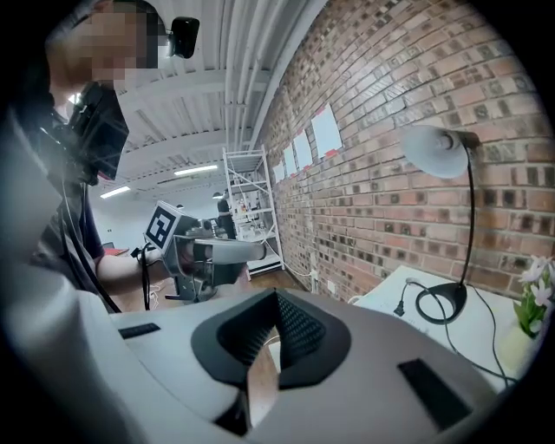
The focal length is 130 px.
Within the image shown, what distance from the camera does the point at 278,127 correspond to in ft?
4.132

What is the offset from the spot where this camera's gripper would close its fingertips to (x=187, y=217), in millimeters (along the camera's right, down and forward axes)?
(-126, -58, 68)

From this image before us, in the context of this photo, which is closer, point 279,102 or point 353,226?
point 353,226

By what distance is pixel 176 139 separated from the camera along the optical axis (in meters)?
2.152

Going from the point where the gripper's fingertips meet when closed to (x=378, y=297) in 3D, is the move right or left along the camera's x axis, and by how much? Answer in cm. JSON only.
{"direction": "right", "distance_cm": 32.5}

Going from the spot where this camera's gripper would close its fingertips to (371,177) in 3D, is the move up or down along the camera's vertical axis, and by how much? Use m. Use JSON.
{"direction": "up", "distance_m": 0.251}

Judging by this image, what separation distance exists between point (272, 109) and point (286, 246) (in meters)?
1.754

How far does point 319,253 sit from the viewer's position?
40.71 inches

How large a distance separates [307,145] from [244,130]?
2252mm

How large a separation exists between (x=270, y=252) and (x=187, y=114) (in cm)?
292.3

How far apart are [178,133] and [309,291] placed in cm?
364.1

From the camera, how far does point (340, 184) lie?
698mm

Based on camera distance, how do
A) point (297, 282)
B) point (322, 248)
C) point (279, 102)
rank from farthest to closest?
point (297, 282) > point (279, 102) > point (322, 248)

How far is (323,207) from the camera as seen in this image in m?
0.896

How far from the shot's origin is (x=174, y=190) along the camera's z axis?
3.274 meters

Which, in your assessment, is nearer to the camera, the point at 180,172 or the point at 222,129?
the point at 222,129

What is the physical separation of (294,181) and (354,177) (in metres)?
0.669

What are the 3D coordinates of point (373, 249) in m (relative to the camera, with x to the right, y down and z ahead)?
(0.483, 0.145, 0.559)

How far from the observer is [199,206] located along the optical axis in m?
3.552

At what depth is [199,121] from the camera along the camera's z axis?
1.959m

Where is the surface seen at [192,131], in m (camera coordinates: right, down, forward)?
(-1.781, -1.880, 2.159)

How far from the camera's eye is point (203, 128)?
7.206ft

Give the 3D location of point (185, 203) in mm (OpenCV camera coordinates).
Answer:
(-2723, -509, 3423)

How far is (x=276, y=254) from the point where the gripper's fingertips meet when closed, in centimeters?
217.3

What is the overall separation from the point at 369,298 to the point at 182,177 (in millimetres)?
4472

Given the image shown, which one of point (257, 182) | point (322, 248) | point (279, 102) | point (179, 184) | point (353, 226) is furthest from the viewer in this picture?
point (179, 184)

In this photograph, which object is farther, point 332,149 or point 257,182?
point 257,182
